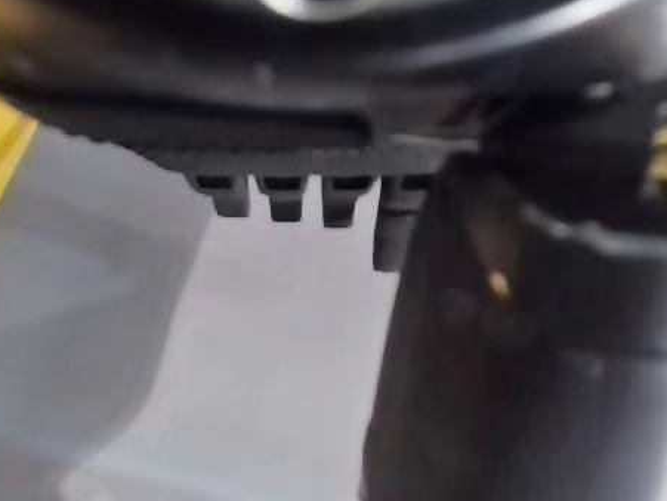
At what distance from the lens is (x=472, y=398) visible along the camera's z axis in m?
0.047

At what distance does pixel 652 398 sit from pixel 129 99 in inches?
2.26

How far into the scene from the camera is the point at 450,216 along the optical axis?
51 millimetres

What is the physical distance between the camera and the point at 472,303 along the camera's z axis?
4.8 cm

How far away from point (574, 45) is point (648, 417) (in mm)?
34

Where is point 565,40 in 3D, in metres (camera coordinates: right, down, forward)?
(0.021, -0.019, 0.041)

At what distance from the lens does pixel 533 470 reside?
0.042 meters

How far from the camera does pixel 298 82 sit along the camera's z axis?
4.5cm

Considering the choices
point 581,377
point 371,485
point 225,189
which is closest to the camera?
point 581,377

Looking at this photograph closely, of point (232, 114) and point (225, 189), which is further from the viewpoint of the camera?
point (225, 189)

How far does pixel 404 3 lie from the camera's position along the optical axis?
4.1 cm

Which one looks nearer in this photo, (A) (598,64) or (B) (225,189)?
(A) (598,64)

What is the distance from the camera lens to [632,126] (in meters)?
0.047

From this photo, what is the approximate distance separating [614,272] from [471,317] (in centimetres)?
1.4

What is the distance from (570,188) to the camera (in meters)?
0.046

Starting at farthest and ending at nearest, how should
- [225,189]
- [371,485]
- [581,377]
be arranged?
[225,189] → [371,485] → [581,377]

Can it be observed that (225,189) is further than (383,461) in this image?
Yes

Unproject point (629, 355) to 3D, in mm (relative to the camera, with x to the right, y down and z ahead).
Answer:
(25, 9, 38)

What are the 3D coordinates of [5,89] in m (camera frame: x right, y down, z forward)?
(-0.036, -0.018, 0.047)

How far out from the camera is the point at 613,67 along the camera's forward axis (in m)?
0.044
